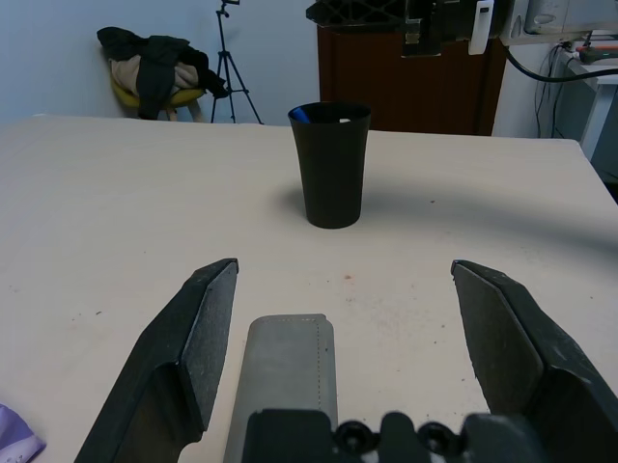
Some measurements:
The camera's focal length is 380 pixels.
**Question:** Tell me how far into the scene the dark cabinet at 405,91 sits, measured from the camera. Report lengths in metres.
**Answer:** 1.901m.

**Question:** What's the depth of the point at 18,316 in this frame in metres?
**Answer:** 0.318m.

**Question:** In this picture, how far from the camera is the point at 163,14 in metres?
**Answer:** 1.778m.

